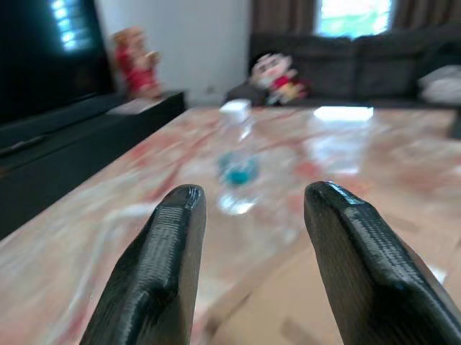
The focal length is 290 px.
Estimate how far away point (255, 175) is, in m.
0.373
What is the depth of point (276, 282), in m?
0.256
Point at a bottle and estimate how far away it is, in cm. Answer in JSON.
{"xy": [238, 163], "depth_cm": 35.3}
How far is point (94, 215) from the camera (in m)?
0.396
